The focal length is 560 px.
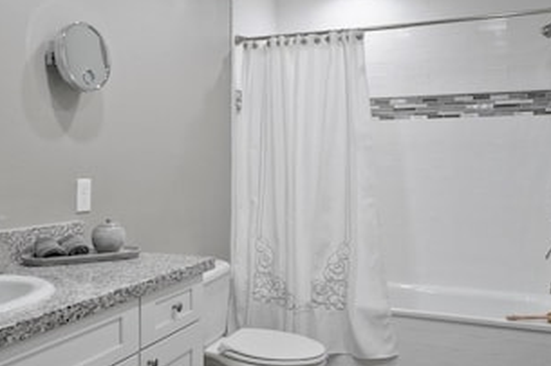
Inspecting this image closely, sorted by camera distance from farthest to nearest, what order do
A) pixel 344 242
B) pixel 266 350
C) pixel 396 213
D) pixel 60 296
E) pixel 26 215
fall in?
pixel 396 213
pixel 344 242
pixel 266 350
pixel 26 215
pixel 60 296

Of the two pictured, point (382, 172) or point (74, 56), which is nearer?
point (74, 56)

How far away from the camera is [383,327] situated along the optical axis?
307 cm

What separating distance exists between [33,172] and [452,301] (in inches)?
110

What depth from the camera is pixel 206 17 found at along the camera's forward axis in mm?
3047

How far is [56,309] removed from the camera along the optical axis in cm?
124

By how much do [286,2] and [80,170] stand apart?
2.47m

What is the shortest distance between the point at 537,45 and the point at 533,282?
144 centimetres

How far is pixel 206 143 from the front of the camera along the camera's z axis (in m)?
3.08

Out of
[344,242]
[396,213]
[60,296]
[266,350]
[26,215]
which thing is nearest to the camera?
[60,296]

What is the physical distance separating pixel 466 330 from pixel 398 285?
0.94 metres

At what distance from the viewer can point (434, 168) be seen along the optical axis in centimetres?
377

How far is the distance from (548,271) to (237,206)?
191 centimetres

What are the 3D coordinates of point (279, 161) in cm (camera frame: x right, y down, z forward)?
(1, -13, 327)

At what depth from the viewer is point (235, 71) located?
3.37m

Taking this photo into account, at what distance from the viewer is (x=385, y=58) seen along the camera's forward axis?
387 cm

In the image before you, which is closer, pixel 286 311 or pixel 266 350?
pixel 266 350

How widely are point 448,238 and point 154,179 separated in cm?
210

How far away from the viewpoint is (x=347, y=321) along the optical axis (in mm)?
3155

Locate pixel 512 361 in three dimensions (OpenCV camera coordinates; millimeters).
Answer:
(1146, 867, 2861)

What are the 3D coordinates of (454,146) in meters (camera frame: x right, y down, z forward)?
(1.15, -0.24, 3.72)

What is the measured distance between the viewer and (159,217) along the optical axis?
262cm

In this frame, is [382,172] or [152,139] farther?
[382,172]
